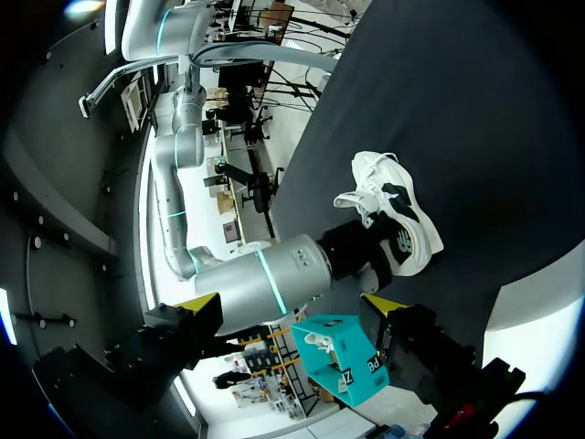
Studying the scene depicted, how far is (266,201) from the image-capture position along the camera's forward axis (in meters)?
2.659

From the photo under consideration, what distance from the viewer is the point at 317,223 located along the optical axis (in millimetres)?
726

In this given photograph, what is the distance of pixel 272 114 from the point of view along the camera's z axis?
113.83 inches

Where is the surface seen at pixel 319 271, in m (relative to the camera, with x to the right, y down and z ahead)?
(0.037, 0.059, 0.238)

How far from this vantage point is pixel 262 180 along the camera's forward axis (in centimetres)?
264.1

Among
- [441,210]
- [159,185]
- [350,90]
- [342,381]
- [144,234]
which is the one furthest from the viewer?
[144,234]

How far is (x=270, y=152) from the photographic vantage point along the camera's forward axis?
10.949 ft

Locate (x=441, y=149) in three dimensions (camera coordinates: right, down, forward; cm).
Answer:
(27.4, -13.6, 25.2)

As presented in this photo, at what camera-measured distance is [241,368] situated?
98.98 inches

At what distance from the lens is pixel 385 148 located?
14.79 inches

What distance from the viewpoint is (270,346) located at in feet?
8.233

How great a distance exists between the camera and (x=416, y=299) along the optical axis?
355mm

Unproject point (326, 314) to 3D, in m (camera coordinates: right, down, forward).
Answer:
(0.160, 0.396, 0.776)

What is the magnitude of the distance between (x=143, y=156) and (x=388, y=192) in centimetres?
448.1

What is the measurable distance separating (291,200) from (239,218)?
228.6cm

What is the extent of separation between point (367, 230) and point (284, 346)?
11.276ft

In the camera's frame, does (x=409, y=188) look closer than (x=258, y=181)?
Yes

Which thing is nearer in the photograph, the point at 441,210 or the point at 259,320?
the point at 259,320

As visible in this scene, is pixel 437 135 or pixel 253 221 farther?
pixel 253 221

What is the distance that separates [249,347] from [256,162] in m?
3.664

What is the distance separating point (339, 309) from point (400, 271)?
1.456ft

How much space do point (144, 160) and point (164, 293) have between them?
2670 mm

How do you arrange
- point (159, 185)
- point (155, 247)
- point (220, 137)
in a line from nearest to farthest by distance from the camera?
point (159, 185), point (155, 247), point (220, 137)
